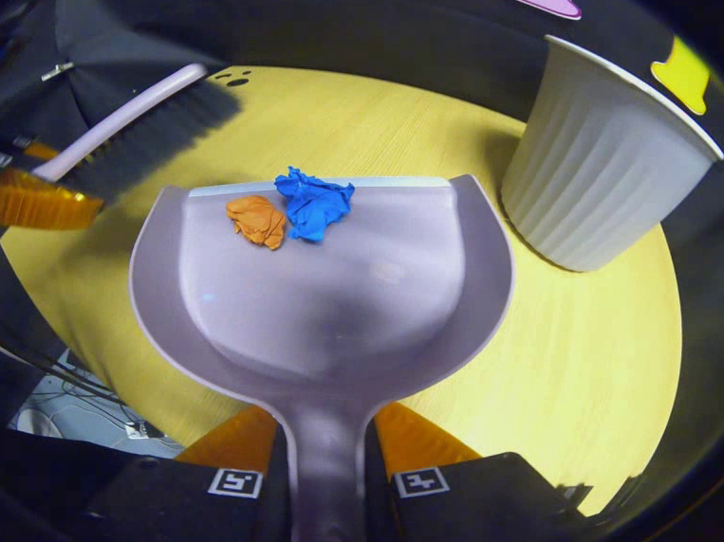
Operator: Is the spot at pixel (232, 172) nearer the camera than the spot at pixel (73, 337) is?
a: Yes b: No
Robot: b
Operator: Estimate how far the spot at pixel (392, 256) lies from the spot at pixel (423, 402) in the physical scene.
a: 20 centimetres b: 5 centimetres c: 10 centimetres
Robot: c
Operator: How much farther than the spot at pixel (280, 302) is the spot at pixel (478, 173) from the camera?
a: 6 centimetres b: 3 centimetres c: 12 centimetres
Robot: c
